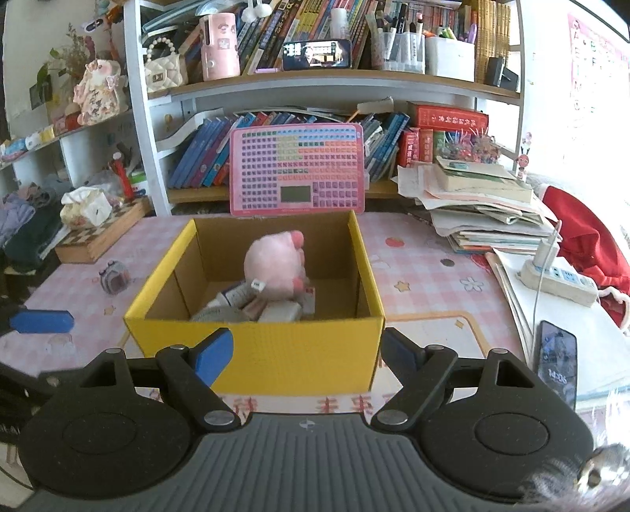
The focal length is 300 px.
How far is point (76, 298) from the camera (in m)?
0.453
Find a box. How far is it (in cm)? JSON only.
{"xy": [327, 354], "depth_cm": 25.6}
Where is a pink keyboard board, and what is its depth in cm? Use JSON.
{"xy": [285, 167], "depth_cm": 66.3}
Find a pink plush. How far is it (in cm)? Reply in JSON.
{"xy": [274, 260], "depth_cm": 33.8}
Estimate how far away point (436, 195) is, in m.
0.513
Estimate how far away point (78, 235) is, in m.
0.579
